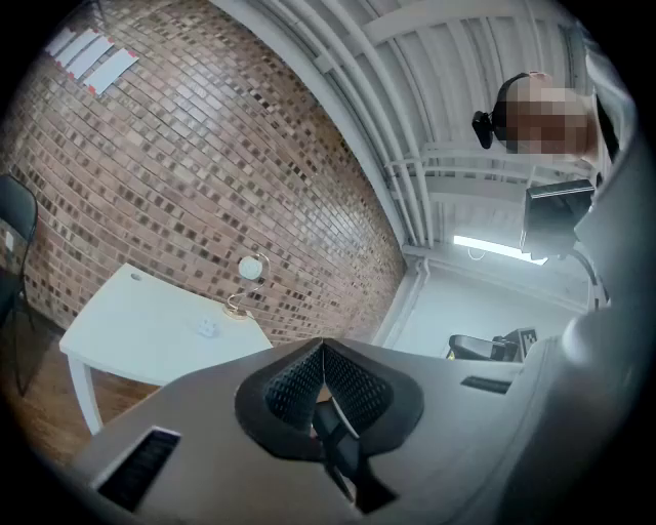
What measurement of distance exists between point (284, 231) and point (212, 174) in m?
0.580

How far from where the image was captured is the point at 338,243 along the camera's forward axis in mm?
1495

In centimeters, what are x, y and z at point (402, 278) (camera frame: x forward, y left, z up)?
(326.1, -177.1, -42.1)

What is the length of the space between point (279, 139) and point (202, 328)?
1164mm

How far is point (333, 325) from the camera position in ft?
5.984

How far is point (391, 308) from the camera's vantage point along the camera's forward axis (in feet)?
10.396

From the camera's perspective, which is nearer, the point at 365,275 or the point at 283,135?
the point at 283,135

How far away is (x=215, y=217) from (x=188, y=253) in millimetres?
256

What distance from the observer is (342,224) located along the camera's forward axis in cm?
146.9

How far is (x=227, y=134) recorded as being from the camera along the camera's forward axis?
64.4 centimetres

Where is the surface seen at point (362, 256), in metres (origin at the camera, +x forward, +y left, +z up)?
(1.850, -0.467, 0.037)

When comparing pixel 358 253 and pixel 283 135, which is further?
pixel 358 253

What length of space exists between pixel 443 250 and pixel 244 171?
10.268 feet

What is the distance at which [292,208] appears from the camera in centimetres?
107.2

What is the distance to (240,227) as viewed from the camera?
0.864 metres

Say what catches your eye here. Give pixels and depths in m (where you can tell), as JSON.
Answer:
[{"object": "card stand", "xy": [208, 326], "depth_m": 0.567}, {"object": "table", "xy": [134, 329]}]

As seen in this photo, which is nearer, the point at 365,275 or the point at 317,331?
the point at 317,331

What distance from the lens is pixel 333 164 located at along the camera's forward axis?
1.208 meters
